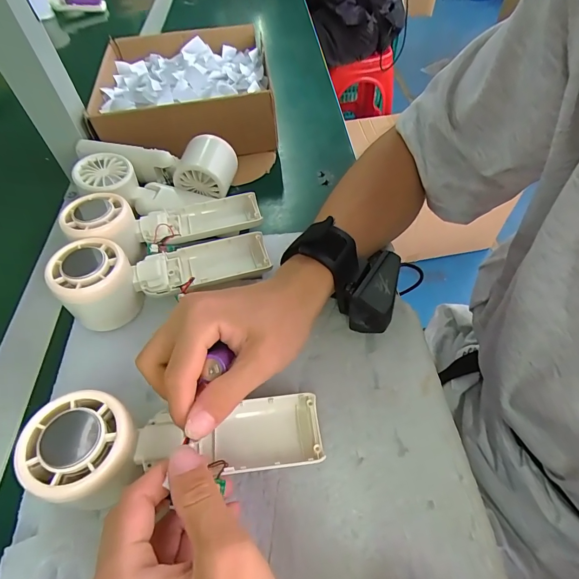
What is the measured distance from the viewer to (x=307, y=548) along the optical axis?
0.685 feet

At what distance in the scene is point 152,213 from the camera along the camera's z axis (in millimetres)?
333

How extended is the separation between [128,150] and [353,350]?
0.302 metres

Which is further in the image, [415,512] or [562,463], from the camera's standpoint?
[562,463]

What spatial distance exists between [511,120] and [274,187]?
23.4cm

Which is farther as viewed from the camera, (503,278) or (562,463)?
(503,278)

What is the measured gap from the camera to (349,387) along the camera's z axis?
26.4cm

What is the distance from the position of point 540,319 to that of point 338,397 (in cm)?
14.7

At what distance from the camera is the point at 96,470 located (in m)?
0.188

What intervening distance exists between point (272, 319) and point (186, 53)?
448mm

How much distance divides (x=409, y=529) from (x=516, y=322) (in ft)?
0.517

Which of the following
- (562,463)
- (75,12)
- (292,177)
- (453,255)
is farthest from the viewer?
(453,255)

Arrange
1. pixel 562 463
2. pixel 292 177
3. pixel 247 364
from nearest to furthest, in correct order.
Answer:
pixel 247 364, pixel 562 463, pixel 292 177

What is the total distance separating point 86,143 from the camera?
38.1cm

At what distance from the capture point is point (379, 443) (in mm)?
239

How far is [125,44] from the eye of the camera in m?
0.489

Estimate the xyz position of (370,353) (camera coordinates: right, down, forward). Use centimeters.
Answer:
(6.1, 4.8, 27.3)

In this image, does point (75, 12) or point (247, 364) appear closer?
point (247, 364)

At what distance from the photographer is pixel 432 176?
0.314m

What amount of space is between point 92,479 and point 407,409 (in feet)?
0.634

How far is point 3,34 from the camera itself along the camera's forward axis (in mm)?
303

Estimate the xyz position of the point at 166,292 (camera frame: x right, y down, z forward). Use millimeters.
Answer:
(-98, 2, 288)

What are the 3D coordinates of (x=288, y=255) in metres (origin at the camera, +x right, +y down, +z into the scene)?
(-0.001, -0.027, 0.287)
